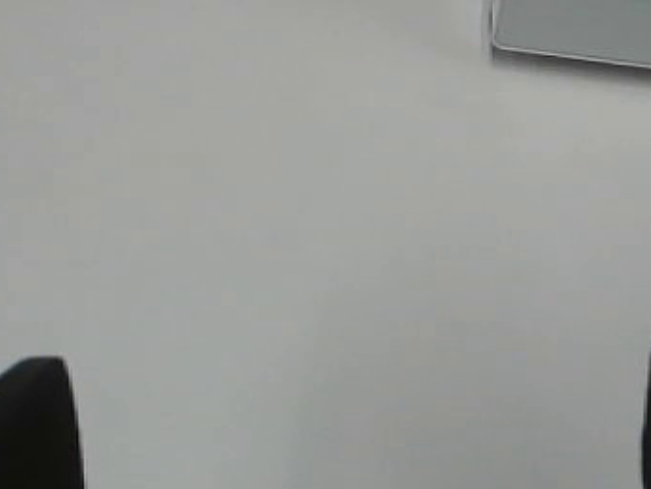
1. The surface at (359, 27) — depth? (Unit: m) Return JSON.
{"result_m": 0.55}
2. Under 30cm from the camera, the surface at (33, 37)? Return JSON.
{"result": false}
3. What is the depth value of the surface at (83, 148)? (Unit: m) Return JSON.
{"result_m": 0.49}
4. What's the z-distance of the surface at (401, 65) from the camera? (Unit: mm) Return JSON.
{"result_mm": 529}
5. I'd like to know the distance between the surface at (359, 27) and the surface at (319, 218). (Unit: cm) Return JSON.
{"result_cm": 15}
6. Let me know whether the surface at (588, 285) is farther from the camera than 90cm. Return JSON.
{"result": false}
